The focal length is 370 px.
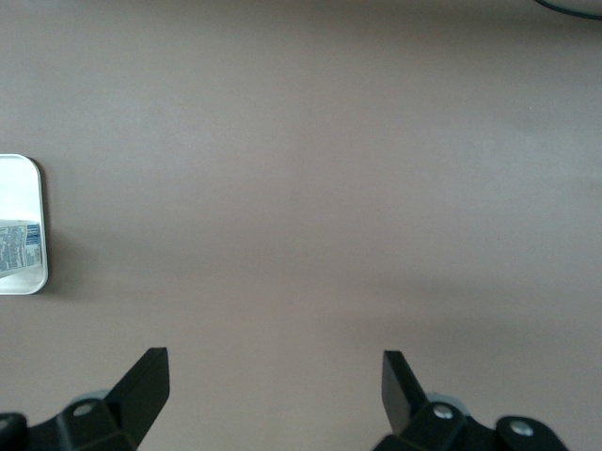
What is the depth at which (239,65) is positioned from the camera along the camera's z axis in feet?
1.80

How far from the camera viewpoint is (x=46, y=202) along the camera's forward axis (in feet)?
1.87

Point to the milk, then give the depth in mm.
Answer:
(19, 246), 530 mm

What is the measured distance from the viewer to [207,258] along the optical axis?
579mm

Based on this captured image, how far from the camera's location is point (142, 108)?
55.5 cm

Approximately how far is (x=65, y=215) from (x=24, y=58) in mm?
243

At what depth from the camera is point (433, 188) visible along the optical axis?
0.57 metres

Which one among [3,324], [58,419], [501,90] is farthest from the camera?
[3,324]

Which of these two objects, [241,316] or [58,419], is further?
[241,316]

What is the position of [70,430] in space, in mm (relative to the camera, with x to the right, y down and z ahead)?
(-63, 55, 98)

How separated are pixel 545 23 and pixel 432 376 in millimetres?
578

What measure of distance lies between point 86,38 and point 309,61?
0.34 meters

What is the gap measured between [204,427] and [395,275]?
1.341 ft

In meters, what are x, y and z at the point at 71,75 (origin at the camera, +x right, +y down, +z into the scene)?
(-0.353, -0.231, 0.550)

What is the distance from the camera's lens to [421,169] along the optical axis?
0.56 m

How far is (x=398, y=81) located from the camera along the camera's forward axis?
0.55 metres

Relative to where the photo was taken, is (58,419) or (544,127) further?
(544,127)

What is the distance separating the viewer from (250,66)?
1.803ft
